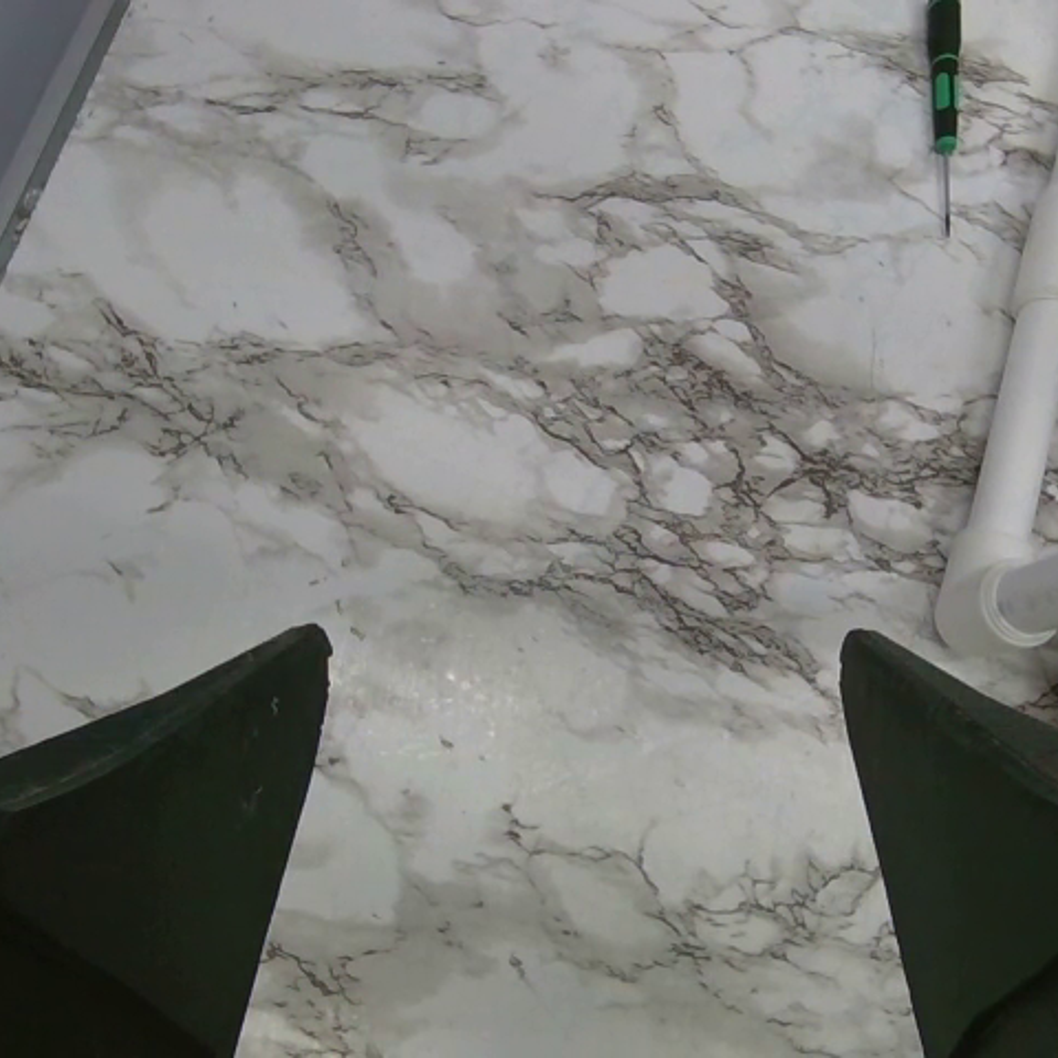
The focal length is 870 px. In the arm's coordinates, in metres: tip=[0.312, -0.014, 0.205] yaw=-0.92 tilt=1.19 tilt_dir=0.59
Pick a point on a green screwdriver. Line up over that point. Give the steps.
Green screwdriver: at (946, 34)
Where the gripper would land: (528, 744)
Error right in the picture ≈ 0.204 m
Error up in the picture ≈ 0.357 m
Picture right, in the arm's axes = (cos(yaw), sin(yaw)) = (cos(-0.92), sin(-0.92)) = (0.606, -0.796)
Picture up, in the arm's axes = (-sin(yaw), cos(yaw)) = (0.796, 0.606)
Move = error right × picture right + error up × picture up = 0.204 × (0.606, -0.796) + 0.357 × (0.796, 0.606) = (0.408, 0.054) m
Target = tip + move = (0.312, -0.014) + (0.408, 0.054) = (0.720, 0.040) m
Length of the move = √(0.408² + 0.054²) = 0.412 m
Lined up to begin with (within 0.02 m)? 0.412 ≥ 0.02, so no
